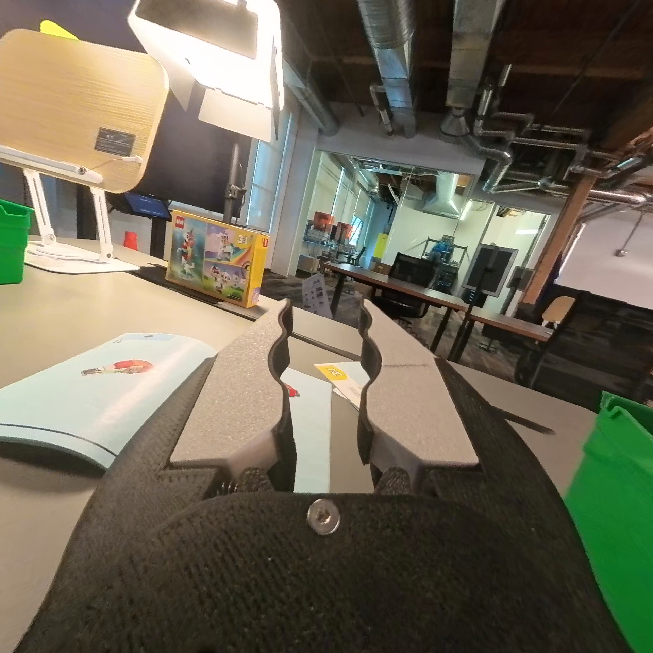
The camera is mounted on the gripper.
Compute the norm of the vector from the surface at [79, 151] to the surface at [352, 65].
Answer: Just about 4517 mm.
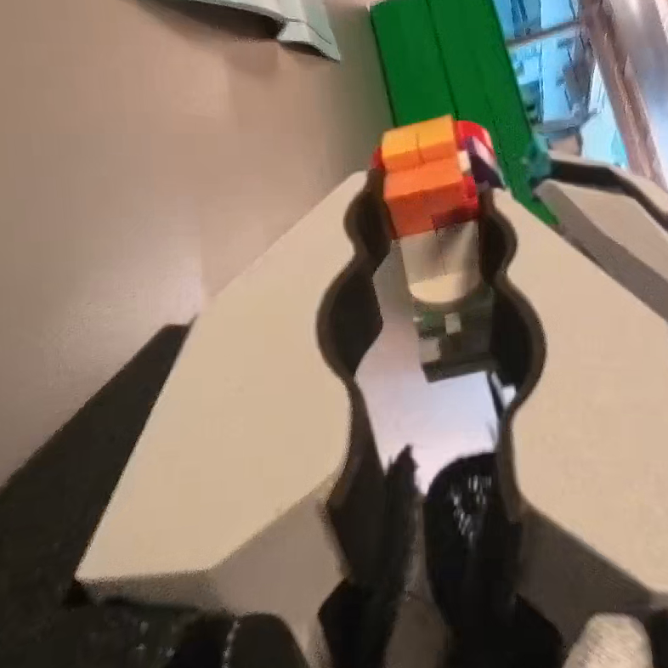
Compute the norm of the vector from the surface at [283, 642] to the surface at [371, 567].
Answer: Just about 163 mm.
